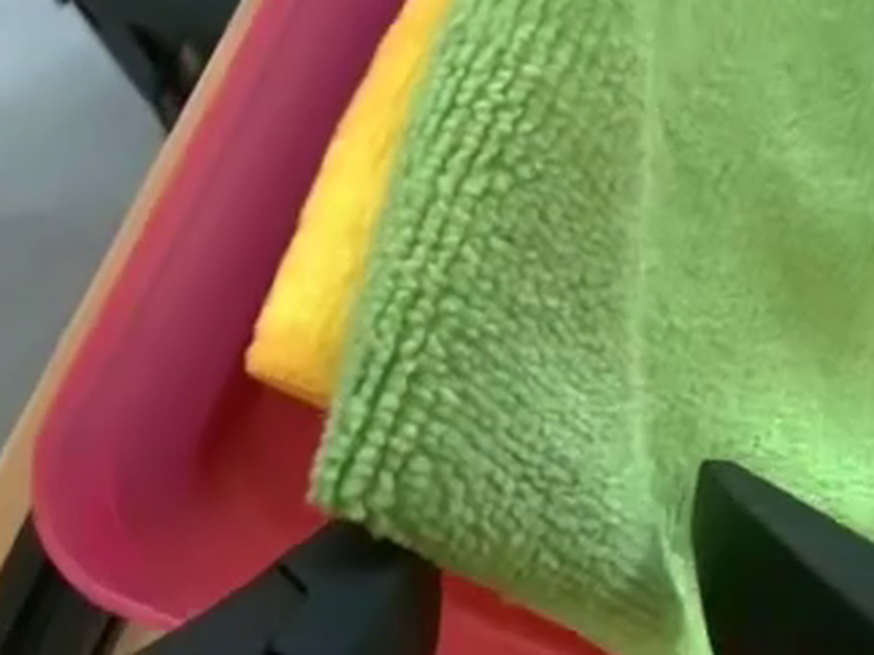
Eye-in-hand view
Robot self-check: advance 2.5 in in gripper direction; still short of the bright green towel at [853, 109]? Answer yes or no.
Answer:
no
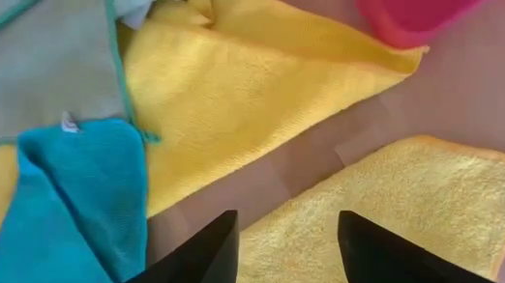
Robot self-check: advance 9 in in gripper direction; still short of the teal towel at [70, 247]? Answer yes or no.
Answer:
no
